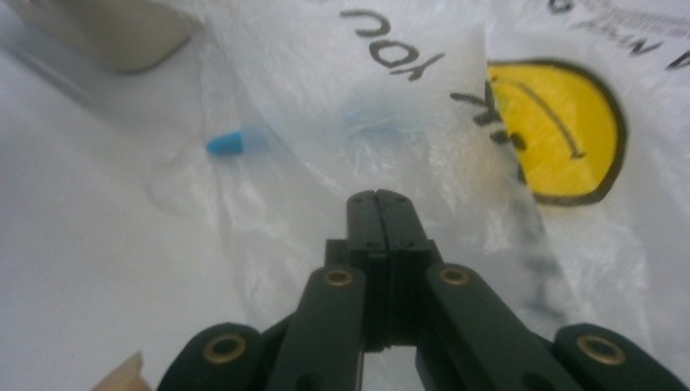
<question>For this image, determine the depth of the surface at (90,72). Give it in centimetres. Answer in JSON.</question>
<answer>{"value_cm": 27.0}</answer>
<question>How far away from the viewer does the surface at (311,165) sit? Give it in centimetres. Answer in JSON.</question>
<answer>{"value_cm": 21.0}</answer>
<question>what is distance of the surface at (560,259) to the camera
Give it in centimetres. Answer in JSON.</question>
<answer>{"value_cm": 17.0}</answer>
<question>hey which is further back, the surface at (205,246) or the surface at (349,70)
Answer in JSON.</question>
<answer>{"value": "surface at (349,70)"}</answer>
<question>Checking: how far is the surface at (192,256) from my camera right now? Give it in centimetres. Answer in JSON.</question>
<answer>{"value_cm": 18.8}</answer>
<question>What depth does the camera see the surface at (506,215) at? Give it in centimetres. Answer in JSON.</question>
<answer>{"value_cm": 18.3}</answer>
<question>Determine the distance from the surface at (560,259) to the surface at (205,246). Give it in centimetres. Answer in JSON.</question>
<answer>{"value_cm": 18.0}</answer>
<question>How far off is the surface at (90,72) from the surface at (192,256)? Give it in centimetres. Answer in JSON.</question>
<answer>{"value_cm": 19.0}</answer>
